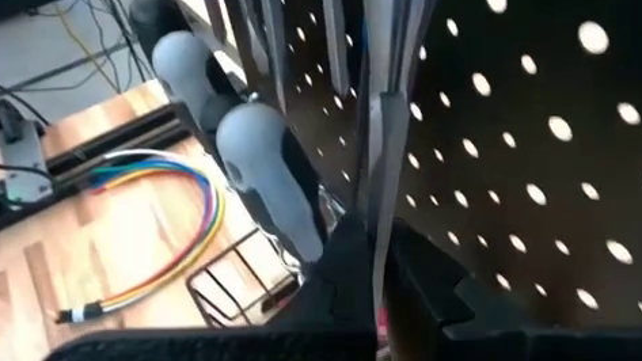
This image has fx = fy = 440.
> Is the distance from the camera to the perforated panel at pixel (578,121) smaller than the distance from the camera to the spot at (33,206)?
Yes
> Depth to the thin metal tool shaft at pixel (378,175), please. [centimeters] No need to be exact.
8 cm
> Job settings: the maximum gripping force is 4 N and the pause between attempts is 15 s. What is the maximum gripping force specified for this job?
The maximum gripping force specified is 4 N.
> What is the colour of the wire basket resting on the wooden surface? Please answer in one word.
Black
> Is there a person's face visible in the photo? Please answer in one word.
No
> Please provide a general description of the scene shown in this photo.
The photo shows a close view along a dark perforated panel, with metal tool shafts and rounded grey and black handles beside it. To the left is a wooden surface holding a curved bundle of multicoloured wires and a black wire basket. Dark gripper parts are visible at the bottom of the view.
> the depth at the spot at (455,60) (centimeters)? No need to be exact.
13 cm
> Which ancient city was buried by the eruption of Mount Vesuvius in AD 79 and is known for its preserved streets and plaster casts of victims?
Pompeii
